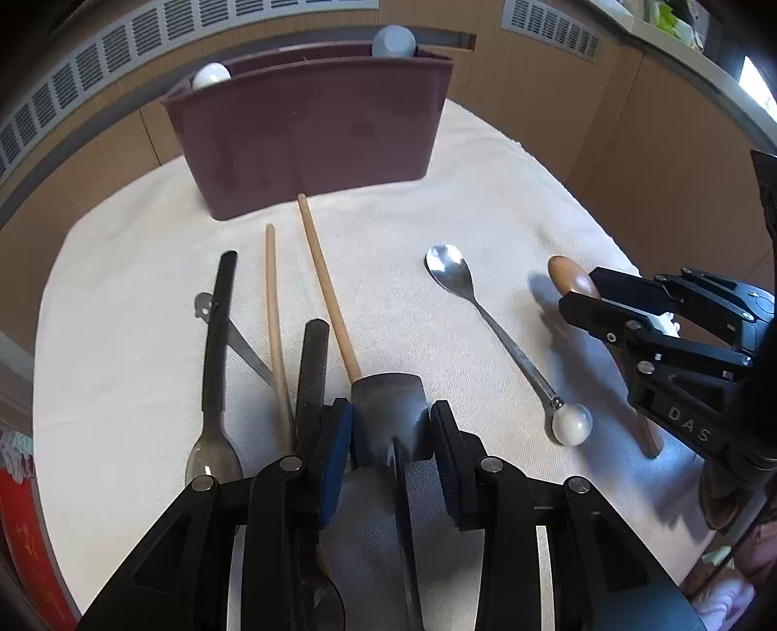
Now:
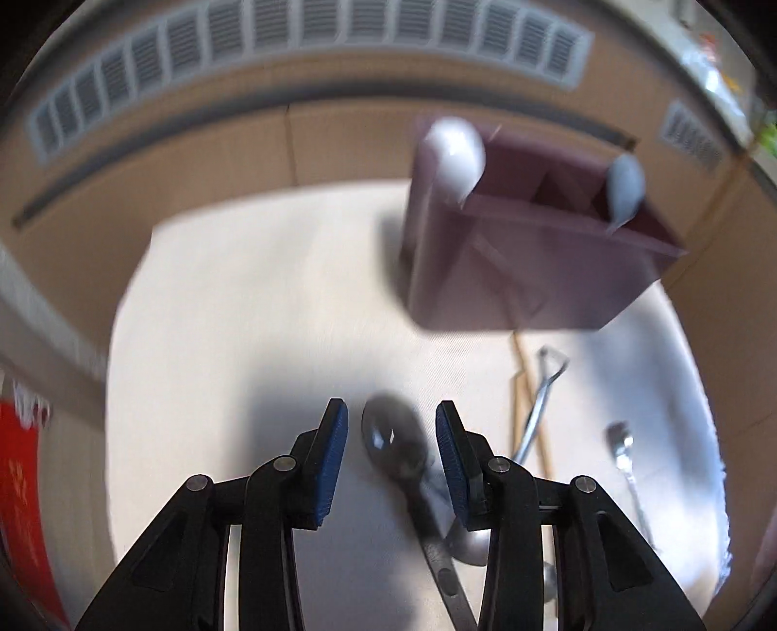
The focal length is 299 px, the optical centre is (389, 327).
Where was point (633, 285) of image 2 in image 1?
[393, 101]
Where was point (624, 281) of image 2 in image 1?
[372, 98]
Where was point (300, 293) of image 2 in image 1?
[144, 227]
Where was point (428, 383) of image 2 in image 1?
[216, 251]
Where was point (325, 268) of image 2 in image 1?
[164, 206]
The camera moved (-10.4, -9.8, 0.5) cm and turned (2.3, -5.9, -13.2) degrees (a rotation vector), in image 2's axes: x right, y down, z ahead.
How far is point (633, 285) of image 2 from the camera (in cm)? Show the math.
Same point in image 1: (393, 101)
Lens distortion: too large to triangulate
Depth by eye ≈ 13.9 cm
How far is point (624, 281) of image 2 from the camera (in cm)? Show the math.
Same point in image 1: (372, 98)
Lens distortion: too large to triangulate
Depth by eye ≈ 13.5 cm
